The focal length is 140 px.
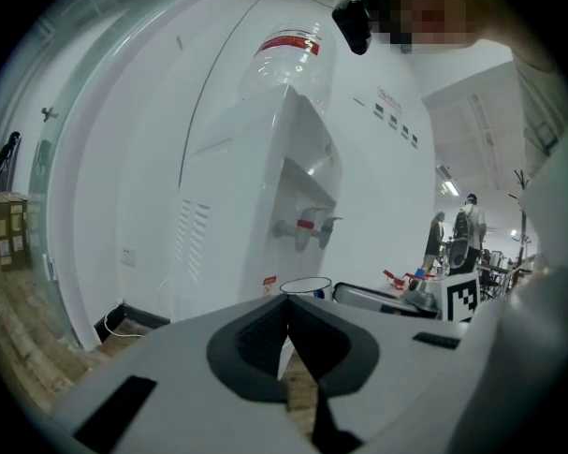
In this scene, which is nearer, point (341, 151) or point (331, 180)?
point (331, 180)

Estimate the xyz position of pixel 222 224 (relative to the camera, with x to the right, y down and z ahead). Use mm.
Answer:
(-77, -3, 168)

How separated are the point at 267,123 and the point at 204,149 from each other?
0.511 feet

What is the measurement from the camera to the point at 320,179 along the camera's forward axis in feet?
0.76

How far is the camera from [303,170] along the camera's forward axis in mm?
185

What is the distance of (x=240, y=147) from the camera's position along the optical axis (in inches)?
6.28

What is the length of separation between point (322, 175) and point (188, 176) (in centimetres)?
26.9

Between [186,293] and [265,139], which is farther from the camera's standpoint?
[186,293]

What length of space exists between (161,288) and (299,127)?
2.348 feet

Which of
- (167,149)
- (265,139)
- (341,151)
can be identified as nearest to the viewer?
(265,139)

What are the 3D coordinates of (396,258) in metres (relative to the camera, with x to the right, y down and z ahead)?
(0.711, 0.202, 0.751)

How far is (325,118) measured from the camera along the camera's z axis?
1.828 feet

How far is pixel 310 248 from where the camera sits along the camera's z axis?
1.133 feet

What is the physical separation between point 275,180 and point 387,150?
0.91 metres

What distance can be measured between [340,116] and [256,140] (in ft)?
2.30

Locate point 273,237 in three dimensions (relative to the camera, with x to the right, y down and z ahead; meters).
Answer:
(-0.016, 0.016, 0.221)

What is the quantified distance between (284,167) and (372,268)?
2.608 feet

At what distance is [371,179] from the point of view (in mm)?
653

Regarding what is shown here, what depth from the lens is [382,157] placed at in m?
0.66

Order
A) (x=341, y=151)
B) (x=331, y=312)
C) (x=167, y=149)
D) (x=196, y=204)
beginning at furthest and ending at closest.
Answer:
(x=341, y=151), (x=167, y=149), (x=196, y=204), (x=331, y=312)

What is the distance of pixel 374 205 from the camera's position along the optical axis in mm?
673

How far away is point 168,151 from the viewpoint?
1.340 feet

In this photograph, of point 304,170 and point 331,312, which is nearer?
point 331,312
